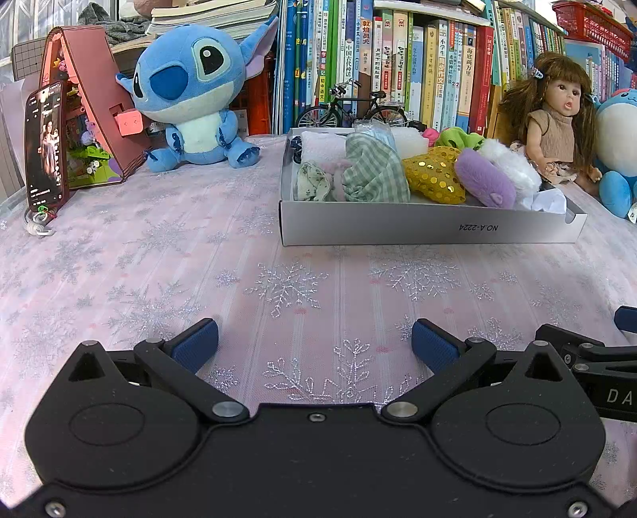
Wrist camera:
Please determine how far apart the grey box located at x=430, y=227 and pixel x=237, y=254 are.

13.9 cm

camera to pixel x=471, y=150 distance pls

25.2 cm

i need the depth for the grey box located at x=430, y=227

20.4 cm

